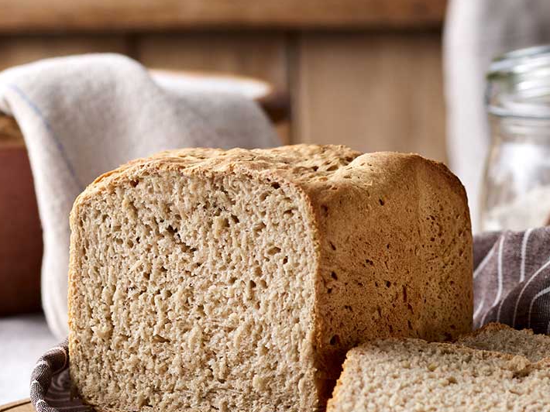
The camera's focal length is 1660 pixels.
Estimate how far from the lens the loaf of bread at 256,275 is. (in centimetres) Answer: That's 74.2cm.
